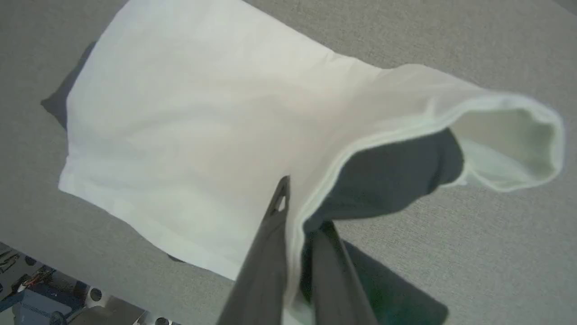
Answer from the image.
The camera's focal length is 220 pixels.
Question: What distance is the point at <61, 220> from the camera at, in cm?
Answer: 18.9 cm

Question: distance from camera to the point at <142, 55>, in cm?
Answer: 17.9 cm

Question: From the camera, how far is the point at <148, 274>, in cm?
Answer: 19.5 cm

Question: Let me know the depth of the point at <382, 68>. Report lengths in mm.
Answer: 192 mm

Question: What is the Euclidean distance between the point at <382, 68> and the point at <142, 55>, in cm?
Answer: 20.5 cm

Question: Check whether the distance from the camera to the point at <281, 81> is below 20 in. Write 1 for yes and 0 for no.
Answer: 1

